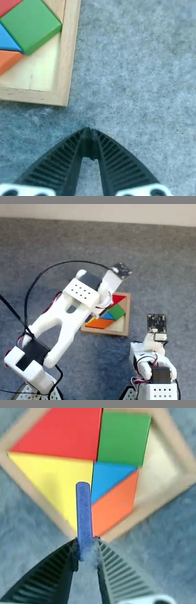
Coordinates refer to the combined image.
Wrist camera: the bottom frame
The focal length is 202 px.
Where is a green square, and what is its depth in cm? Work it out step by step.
Pixel: (124, 437)
Opposite edges: (99, 434), (146, 441)
Size in the image = √((146 − 99)² + (441 − 434)²) = 48 px
Physical size ≈ 3.5 cm
Distance = focal length × physical size ÷ size in the image = 202 × 3.5 ÷ 48 = 14.7 cm
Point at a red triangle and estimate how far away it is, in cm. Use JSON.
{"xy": [64, 432], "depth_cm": 15.3}
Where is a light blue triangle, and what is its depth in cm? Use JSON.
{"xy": [109, 480], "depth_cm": 16.2}
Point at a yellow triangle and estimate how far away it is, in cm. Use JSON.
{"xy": [55, 482], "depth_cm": 16.7}
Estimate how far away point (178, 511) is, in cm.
17.8
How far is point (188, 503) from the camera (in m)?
0.175
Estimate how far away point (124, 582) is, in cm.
9.1
